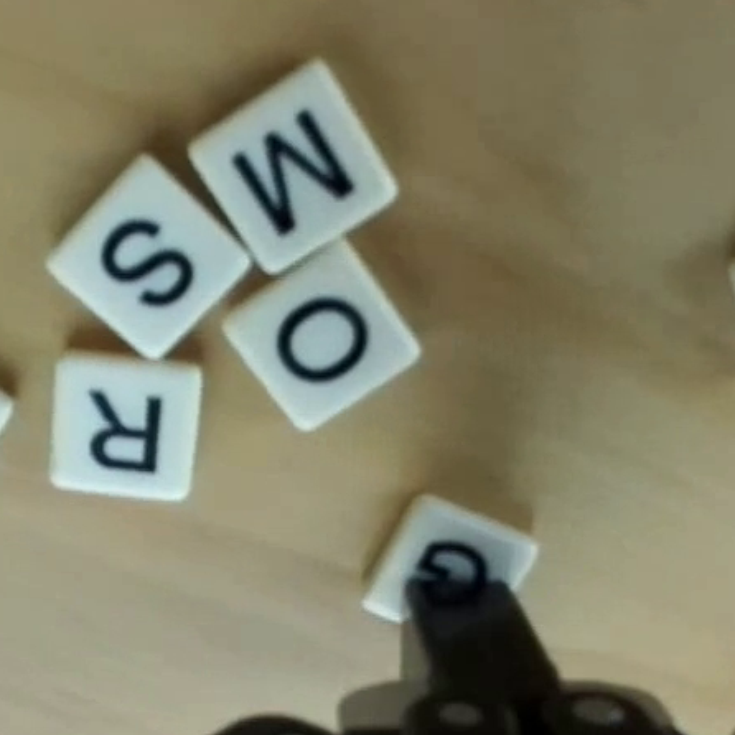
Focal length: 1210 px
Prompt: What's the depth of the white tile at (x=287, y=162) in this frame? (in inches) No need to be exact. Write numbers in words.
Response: five inches

